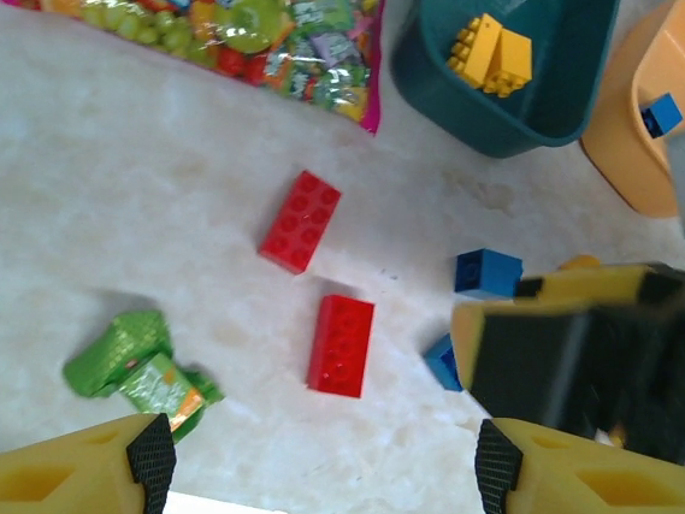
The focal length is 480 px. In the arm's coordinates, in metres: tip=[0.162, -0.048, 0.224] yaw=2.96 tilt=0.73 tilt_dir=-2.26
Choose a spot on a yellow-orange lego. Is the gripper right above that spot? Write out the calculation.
Yellow-orange lego: pixel (472, 51)
Spot straight below the gripper: (188, 378)
Error right in the picture ~ 0.204 m
Error up in the picture ~ 0.250 m
Picture right, in the arm's axes = (cos(yaw), sin(yaw)) = (cos(2.96), sin(2.96)) = (-0.984, 0.181)
Picture up, in the arm's axes = (-sin(yaw), cos(yaw)) = (-0.181, -0.984)
Move = error right * picture right + error up * picture up = 0.204 * (-0.984, 0.181) + 0.250 * (-0.181, -0.984) = (-0.246, -0.209) m
Target = tip + move = (0.162, -0.048) + (-0.246, -0.209) = (-0.084, -0.257) m
Length of the move = sqrt((-0.246)**2 + (-0.209)**2) = 0.323 m
Lined up (within 0.02 m)? 0.323 >= 0.02, so no
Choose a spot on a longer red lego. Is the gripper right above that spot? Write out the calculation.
Longer red lego: pixel (290, 243)
Spot straight below the gripper: (188, 378)
Error right in the picture ~ 0.062 m
Error up in the picture ~ 0.085 m
Picture right, in the arm's axes = (cos(yaw), sin(yaw)) = (cos(2.96), sin(2.96)) = (-0.984, 0.181)
Picture up, in the arm's axes = (-sin(yaw), cos(yaw)) = (-0.181, -0.984)
Move = error right * picture right + error up * picture up = 0.062 * (-0.984, 0.181) + 0.085 * (-0.181, -0.984) = (-0.076, -0.072) m
Target = tip + move = (0.162, -0.048) + (-0.076, -0.072) = (0.086, -0.120) m
Length of the move = sqrt((-0.076)**2 + (-0.072)**2) = 0.105 m
Lined up (within 0.02 m)? 0.105 >= 0.02, so no
